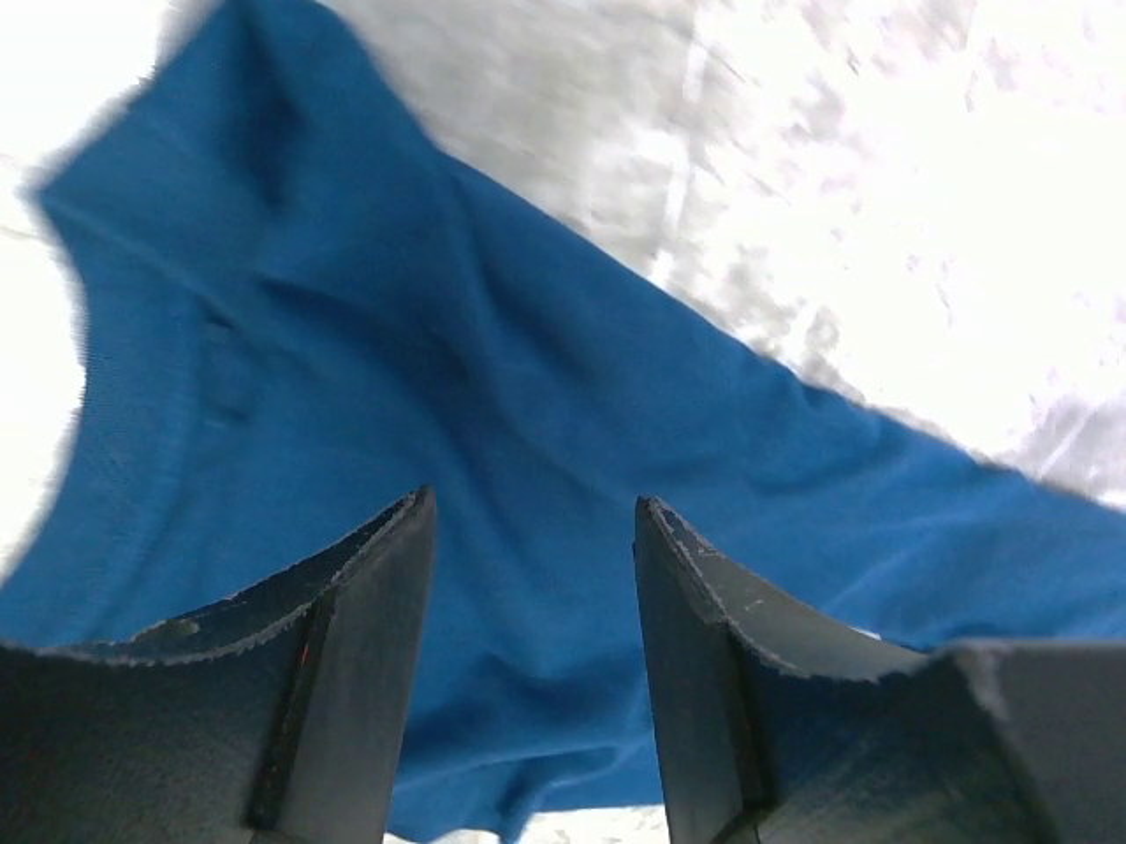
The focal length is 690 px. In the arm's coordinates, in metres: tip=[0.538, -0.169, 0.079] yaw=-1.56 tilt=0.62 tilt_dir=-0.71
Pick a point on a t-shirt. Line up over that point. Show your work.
T-shirt: at (440, 422)
Spot straight below the gripper: (458, 414)
Offset right in the image ≈ -0.005 m
Offset up in the image ≈ -0.002 m
Image right, in the arm's axes = (cos(yaw), sin(yaw)) = (cos(-1.56), sin(-1.56)) = (0.011, -1.000)
Image up, in the arm's axes = (-sin(yaw), cos(yaw)) = (1.000, 0.011)
Move = offset right · image right + offset up · image up = -0.005 · (0.011, -1.000) + (-0.002) · (1.000, 0.011) = (-0.002, 0.005) m
Goal = tip + move = (0.538, -0.169) + (-0.002, 0.005) = (0.536, -0.164) m
Length of the move = √((-0.002)² + 0.005²) = 0.005 m
Already lined up (within 0.02 m)? 0.005 < 0.02, so yes
